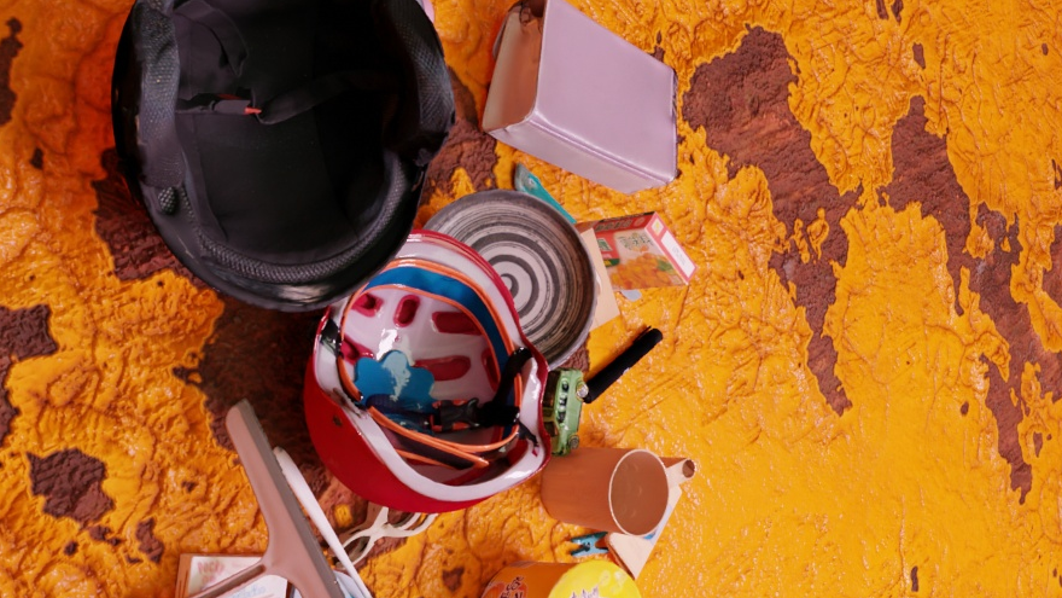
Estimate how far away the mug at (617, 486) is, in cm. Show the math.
Edges: (541, 479), (676, 497)
True size ≈ 13.7 cm
Size in the image = √((676 - 541)² + (497 - 479)²) = 136 px
Focal length ≈ 1110 px
Depth = focal length × true size / size in the image = 1110 × 13.7 / 136 = 111.8 cm
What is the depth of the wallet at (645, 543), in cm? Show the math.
Edges: (685, 459), (624, 568)
True size ≈ 13.3 cm
Size in the image = √((685 - 624)² + (568 - 459)²) = 125 px
Depth = focal length × true size / size in the image = 1110 × 13.3 / 125 = 118.1 cm
